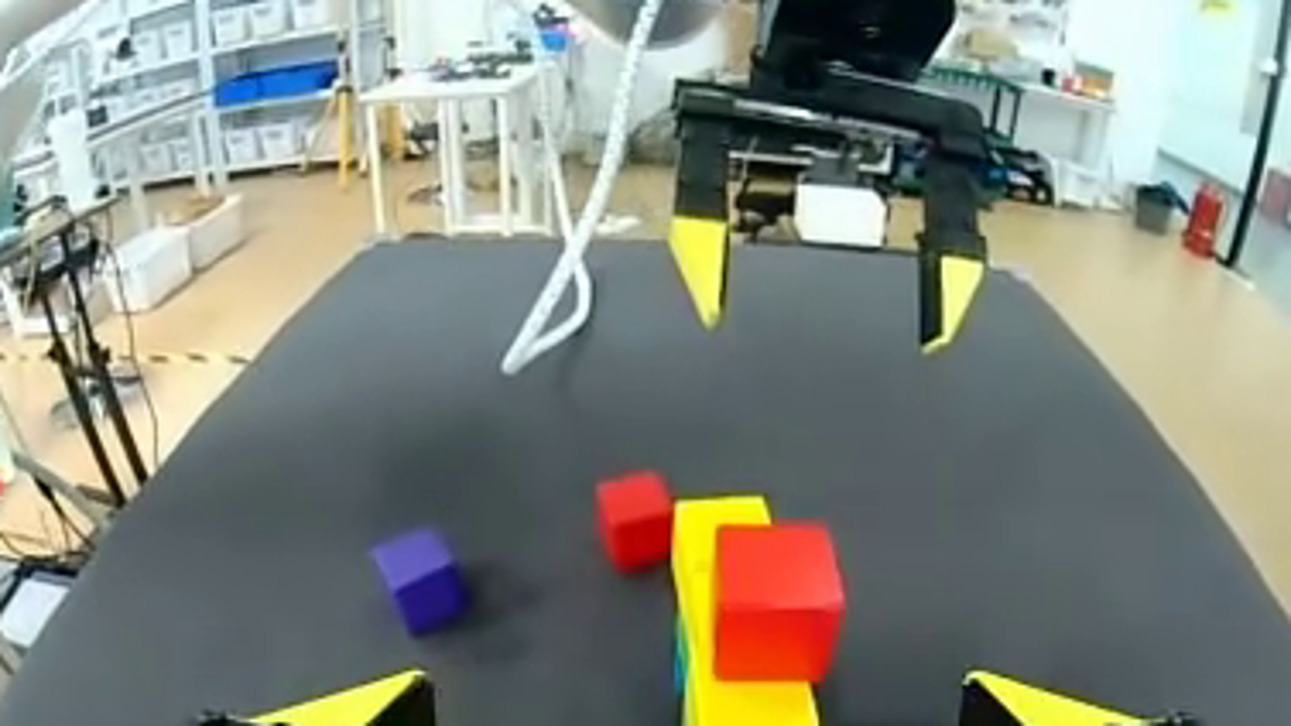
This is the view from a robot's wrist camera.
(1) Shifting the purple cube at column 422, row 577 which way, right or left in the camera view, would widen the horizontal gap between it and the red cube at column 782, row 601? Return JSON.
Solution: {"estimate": "left"}
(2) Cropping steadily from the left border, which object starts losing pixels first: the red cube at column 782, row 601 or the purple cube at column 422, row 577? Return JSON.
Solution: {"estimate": "the purple cube"}
